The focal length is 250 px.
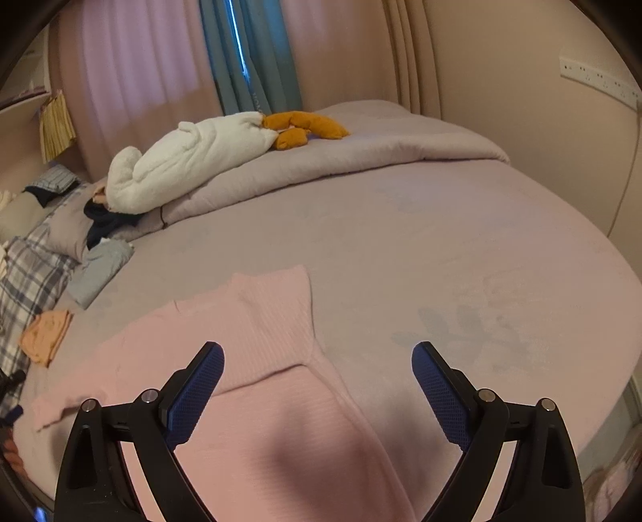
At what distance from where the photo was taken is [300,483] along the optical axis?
6.32 inches

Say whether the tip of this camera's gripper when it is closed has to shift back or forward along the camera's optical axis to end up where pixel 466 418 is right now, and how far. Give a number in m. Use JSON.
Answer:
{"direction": "back", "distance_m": 0.069}

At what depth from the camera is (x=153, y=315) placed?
0.353 meters

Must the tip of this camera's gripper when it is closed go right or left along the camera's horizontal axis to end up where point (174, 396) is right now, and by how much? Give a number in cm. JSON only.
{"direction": "left", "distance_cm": 5.1}

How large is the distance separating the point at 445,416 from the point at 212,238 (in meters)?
0.532

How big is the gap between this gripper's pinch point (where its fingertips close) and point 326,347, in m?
0.144

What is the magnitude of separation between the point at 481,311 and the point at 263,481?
0.988 feet

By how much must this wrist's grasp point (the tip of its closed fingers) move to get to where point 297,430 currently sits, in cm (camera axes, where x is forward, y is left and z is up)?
(7.1, 2.3, -10.9)

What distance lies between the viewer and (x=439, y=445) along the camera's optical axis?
0.164 metres

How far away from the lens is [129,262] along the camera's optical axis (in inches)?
20.56

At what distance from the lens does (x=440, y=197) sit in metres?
0.460

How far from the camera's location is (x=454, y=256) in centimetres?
33.2

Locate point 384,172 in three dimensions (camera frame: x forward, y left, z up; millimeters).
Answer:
(581, -164, 264)

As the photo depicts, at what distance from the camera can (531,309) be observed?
0.769 feet

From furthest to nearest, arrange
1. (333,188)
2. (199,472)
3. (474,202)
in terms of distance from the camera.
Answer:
(333,188) > (474,202) > (199,472)

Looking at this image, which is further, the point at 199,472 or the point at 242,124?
the point at 242,124

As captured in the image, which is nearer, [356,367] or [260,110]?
[356,367]

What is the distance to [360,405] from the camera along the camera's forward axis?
211mm

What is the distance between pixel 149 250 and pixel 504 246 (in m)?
0.785

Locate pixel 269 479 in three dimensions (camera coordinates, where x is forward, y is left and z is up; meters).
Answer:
(0.165, 0.047, -0.184)

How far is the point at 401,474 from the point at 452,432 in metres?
0.145

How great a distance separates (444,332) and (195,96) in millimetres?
1487

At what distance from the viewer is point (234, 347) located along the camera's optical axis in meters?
0.281

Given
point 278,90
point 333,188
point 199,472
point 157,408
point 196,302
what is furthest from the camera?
point 278,90

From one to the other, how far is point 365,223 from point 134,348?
0.454 meters

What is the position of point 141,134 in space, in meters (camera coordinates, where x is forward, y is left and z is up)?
(0.978, 1.049, 0.827)

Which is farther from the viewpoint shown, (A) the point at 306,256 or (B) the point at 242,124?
(B) the point at 242,124
